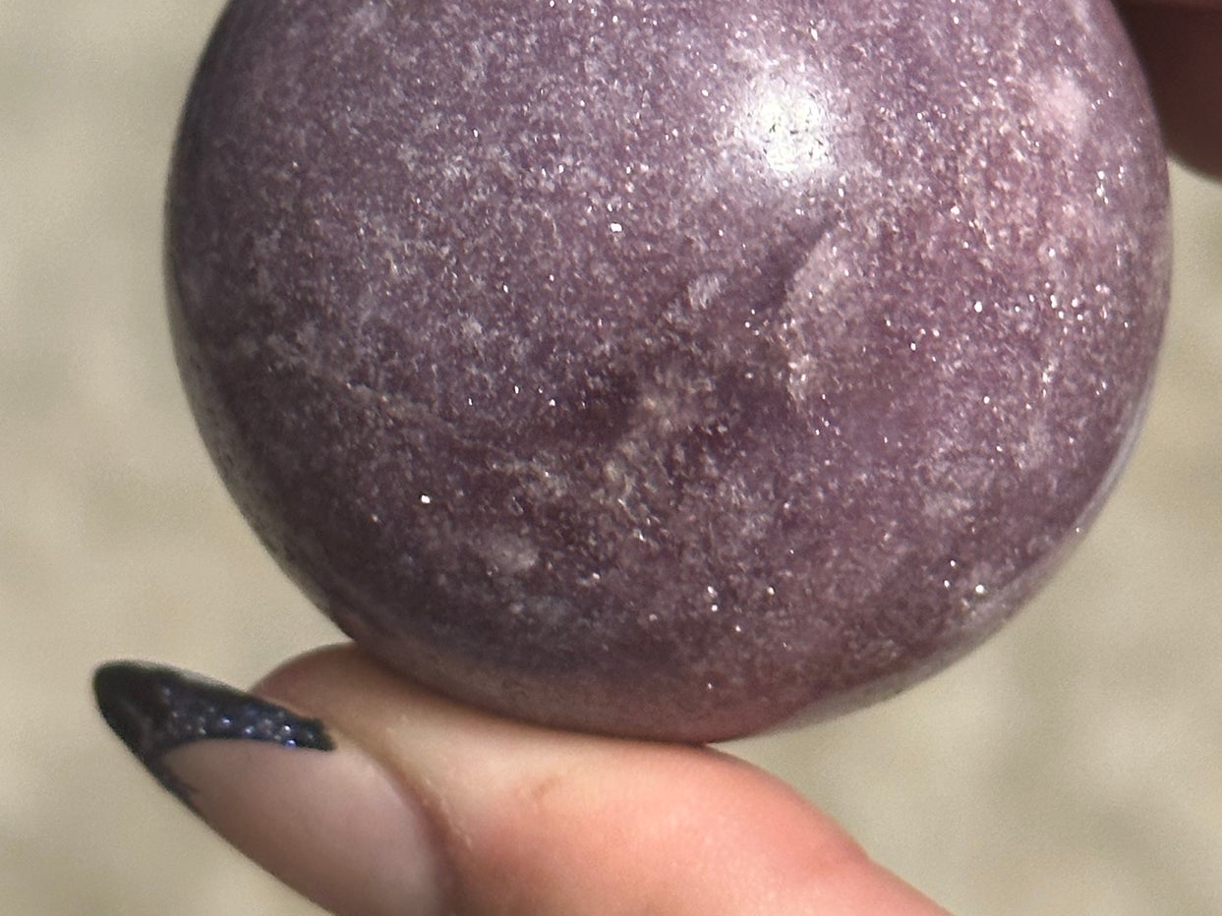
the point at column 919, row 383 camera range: 0.156 metres
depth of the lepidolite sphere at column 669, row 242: 0.154 metres
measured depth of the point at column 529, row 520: 0.157 metres
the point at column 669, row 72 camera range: 0.155 metres
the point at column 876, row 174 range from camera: 0.156 metres
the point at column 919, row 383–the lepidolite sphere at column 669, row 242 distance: 0.014 metres
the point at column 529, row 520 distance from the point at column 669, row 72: 0.023 metres
